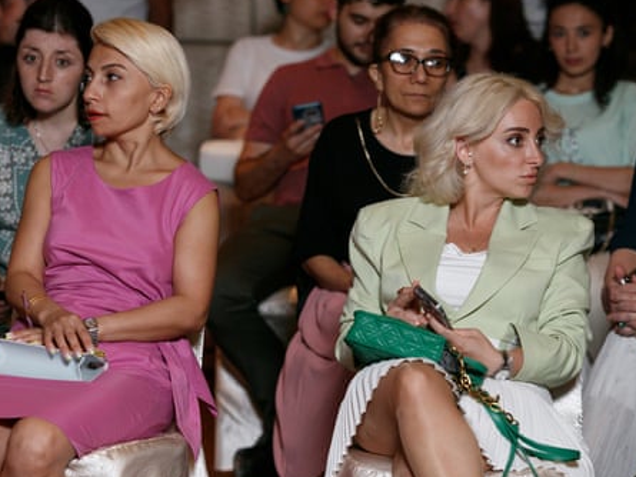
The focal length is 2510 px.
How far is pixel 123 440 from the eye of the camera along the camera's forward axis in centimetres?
527

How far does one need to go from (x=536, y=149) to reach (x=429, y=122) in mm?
337

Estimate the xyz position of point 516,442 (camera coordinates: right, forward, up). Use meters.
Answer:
(0.41, 5.20, -0.42)

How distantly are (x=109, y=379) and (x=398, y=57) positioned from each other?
1667 mm

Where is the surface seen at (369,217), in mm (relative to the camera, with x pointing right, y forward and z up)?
(121, 5907, 49)

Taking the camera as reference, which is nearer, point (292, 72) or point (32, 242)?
point (32, 242)

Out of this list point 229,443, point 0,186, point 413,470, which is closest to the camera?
point 413,470

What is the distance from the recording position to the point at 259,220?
8.04m

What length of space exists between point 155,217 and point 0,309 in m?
0.91

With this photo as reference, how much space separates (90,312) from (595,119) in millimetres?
2731

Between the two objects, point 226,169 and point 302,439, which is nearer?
point 302,439

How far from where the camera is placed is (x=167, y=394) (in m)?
5.50

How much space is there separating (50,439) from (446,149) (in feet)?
4.38

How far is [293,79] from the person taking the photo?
822cm

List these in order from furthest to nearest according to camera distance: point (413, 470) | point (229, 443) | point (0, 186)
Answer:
1. point (229, 443)
2. point (0, 186)
3. point (413, 470)

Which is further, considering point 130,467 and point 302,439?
point 302,439

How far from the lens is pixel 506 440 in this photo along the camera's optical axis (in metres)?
5.24

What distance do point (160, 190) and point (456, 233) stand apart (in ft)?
2.32

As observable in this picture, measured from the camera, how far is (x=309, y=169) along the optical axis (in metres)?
6.85

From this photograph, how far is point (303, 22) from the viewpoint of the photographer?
9509mm

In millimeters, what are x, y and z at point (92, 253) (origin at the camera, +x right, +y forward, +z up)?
(-510, 5669, -34)

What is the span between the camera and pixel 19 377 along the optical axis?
532 cm

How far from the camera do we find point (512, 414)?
531 cm
